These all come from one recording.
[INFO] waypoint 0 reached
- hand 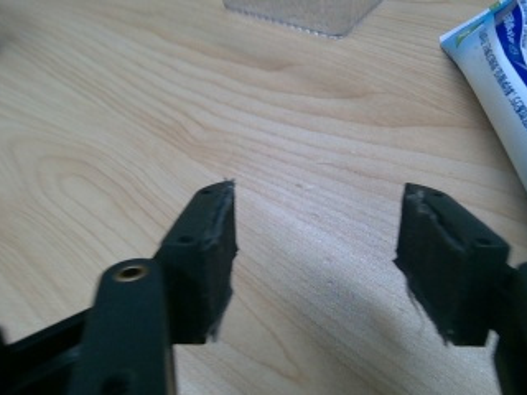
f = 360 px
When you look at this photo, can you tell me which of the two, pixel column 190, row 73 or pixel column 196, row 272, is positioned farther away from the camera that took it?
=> That would be pixel column 190, row 73.
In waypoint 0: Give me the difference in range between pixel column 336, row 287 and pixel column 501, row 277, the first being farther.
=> It's 63 mm deeper.
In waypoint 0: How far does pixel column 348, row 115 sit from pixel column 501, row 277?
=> It's about 123 mm.
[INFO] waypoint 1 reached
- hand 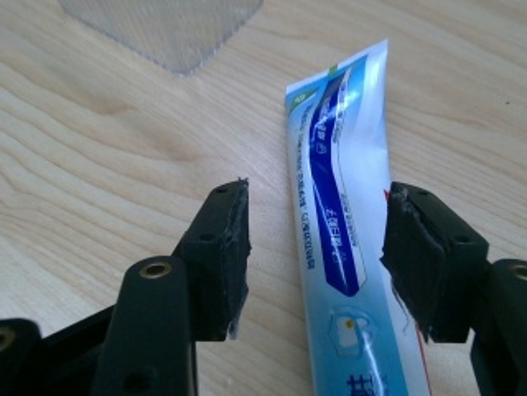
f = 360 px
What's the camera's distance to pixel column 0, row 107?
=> It's roughly 197 mm from the lens.
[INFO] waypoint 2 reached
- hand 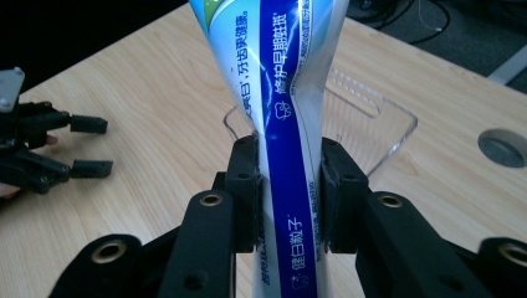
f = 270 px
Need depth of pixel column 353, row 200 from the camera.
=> I'd estimate 75 mm.
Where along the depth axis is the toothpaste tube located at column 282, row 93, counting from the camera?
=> Maybe 77 mm.
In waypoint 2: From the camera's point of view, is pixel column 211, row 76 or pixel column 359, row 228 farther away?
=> That would be pixel column 211, row 76.
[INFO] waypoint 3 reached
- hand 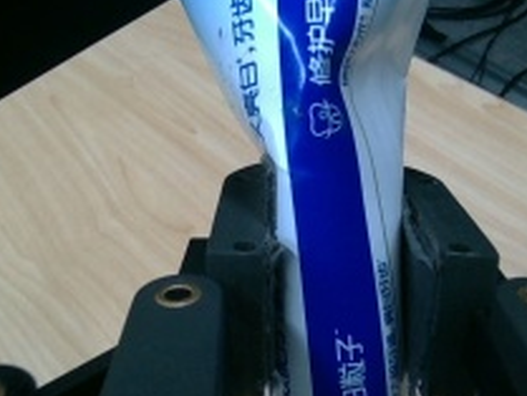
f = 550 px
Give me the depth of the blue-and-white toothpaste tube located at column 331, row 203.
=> Its depth is about 80 mm.
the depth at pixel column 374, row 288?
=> Pixel column 374, row 288 sits about 80 mm away.
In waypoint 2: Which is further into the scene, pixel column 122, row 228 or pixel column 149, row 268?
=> Pixel column 122, row 228 is the farther one.
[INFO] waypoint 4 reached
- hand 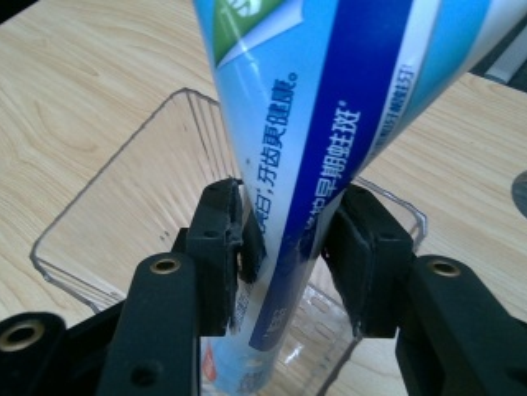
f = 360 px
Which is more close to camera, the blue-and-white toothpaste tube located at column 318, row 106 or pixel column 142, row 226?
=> the blue-and-white toothpaste tube located at column 318, row 106
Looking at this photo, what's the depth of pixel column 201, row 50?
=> That's 345 mm.
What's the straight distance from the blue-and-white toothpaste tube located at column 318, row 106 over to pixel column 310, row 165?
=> The distance is about 11 mm.
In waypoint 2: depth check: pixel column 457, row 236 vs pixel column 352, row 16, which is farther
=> Pixel column 352, row 16, by depth.
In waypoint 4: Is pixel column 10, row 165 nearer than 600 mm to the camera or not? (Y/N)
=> Y
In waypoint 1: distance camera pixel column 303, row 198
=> Looks like 139 mm.
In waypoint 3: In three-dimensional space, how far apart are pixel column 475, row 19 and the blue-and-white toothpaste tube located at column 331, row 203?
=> Straight line: 1569 mm.
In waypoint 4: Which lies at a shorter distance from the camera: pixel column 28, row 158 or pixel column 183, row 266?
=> Pixel column 183, row 266 is nearer.
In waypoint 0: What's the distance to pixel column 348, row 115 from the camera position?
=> It's about 176 mm away.
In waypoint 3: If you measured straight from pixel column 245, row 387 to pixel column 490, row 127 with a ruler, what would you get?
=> 359 mm
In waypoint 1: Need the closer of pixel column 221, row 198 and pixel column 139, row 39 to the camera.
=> I'd say pixel column 221, row 198.
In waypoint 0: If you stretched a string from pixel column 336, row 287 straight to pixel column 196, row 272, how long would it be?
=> About 73 mm.
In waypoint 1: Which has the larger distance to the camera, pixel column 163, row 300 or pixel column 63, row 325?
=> Pixel column 63, row 325, I'd say.
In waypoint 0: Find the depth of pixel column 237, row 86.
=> Around 204 mm.
